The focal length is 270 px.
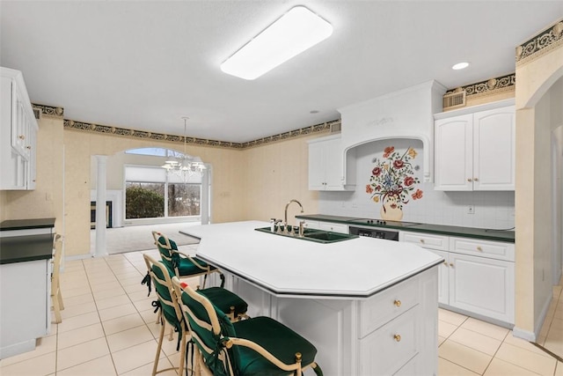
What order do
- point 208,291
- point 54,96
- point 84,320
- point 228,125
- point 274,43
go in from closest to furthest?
point 208,291
point 274,43
point 84,320
point 54,96
point 228,125

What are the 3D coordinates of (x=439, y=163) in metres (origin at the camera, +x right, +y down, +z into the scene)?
(1.89, -0.29, 3.25)

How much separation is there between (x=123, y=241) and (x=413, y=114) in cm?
722

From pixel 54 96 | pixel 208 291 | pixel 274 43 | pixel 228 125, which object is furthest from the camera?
pixel 228 125

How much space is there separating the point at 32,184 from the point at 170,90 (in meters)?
2.28

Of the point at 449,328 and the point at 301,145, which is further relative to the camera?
the point at 301,145

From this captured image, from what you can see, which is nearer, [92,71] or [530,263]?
[530,263]

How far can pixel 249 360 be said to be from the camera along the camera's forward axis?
47.3 inches

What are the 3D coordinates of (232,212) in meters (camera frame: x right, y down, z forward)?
(-1.32, 0.67, 7.35)

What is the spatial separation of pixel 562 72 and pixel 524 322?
6.94ft

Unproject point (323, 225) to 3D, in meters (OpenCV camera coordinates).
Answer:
(0.66, 0.60, 4.31)

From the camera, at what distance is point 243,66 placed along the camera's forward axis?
2.74 metres

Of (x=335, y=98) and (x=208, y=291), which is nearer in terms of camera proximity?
(x=208, y=291)

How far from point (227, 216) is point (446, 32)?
20.0 ft

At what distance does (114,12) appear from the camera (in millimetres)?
2004

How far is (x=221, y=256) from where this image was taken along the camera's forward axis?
1.77m

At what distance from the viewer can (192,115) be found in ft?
15.6

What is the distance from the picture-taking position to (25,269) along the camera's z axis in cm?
226

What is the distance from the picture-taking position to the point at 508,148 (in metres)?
2.73

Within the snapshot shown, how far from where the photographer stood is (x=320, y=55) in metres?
2.62

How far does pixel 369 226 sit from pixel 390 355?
2252 millimetres

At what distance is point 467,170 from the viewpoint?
9.86 ft

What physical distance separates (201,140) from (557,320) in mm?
6729
